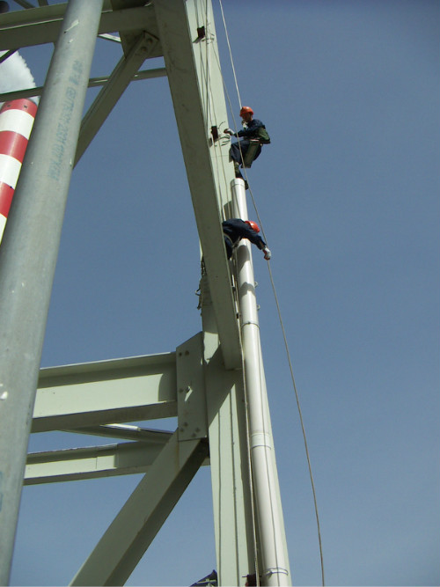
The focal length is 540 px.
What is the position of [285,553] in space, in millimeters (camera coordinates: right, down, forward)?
(459, 1819, 3777)

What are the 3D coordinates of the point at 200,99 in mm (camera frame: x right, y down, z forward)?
(-126, -1242, 3441)

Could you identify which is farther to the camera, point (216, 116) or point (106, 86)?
point (216, 116)

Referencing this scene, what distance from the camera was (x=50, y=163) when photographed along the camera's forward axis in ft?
5.55

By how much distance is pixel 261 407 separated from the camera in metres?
4.38

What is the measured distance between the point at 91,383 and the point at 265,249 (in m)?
2.38

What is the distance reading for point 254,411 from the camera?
4.36 m

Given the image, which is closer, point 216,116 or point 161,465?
point 161,465

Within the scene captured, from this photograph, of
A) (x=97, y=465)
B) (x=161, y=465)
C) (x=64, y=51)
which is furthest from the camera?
(x=97, y=465)

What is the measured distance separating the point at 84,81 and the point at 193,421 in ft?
10.6

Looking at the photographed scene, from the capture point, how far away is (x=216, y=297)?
4.32 metres

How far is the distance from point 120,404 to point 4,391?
359 centimetres

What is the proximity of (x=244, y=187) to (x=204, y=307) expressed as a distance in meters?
1.94

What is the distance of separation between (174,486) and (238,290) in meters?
1.95

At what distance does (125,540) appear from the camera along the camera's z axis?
402 cm

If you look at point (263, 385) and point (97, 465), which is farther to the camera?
point (97, 465)

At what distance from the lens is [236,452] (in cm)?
434

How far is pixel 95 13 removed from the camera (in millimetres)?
2131

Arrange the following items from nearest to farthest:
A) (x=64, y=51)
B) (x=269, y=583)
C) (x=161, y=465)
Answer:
(x=64, y=51), (x=269, y=583), (x=161, y=465)

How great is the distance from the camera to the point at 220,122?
7426mm

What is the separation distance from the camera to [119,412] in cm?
481

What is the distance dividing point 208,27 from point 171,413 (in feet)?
16.6

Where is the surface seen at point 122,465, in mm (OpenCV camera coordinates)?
(-1127, 1990, 6250)
